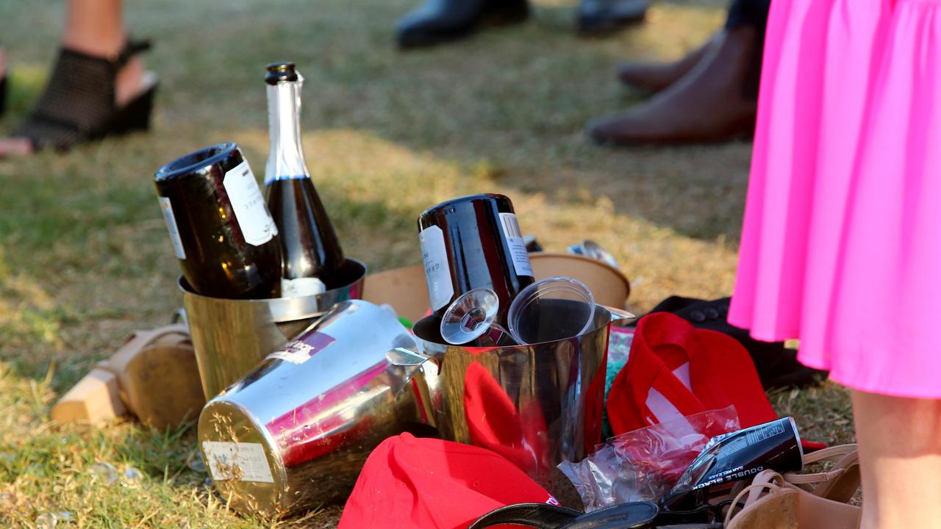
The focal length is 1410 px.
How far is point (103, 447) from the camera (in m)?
1.47
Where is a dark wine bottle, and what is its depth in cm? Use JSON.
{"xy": [296, 194], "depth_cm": 152.7}
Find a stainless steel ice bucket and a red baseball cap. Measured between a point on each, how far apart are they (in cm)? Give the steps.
Stainless steel ice bucket: pixel (517, 394), depth ~ 125.6 cm
Red baseball cap: pixel (434, 486), depth ~ 120.6 cm
Gap in the image plane ~ 10.4 cm
Depth gap = 125.6 - 120.6 = 5.0 cm
Straight-line distance = sqrt(gap in the image plane**2 + depth gap**2) = sqrt(10.4**2 + 5.0**2) = 11.5 cm
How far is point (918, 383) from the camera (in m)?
0.98
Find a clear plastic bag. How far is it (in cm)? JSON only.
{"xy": [645, 458], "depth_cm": 129.8}
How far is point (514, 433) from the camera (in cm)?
127.1
